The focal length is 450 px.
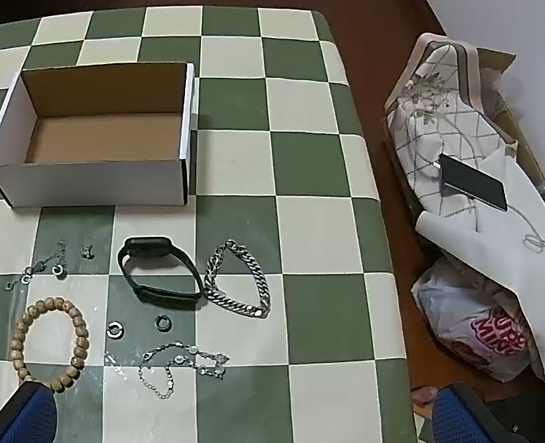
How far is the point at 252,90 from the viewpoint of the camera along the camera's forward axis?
0.470 metres

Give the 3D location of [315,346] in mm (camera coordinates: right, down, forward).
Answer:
(35, 99, 348)

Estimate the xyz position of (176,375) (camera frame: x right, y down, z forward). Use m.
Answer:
(-0.072, 0.117, 0.322)

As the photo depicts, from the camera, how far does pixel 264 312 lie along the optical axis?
0.354 meters

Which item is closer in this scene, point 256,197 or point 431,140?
point 256,197

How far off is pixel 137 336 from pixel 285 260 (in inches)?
5.44

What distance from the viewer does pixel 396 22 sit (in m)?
1.302

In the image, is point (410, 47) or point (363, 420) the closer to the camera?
point (363, 420)

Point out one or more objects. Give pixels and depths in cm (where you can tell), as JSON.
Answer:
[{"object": "empty white cardboard box", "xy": [95, 145], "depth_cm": 41.0}, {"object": "wooden bead bracelet", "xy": [50, 340]}, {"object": "silver curb chain", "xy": [240, 279]}, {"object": "black band", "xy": [160, 269]}, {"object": "thin silver chain", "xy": [178, 357]}]

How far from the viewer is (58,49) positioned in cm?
47.3

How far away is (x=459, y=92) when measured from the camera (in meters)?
0.846

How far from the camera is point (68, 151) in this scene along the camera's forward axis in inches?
15.83

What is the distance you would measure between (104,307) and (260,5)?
1.148 meters

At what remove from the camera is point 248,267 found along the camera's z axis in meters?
0.373

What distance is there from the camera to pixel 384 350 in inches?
13.93

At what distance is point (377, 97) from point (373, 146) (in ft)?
0.591

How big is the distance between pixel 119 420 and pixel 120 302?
9.5cm

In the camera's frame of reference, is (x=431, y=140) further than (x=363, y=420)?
Yes
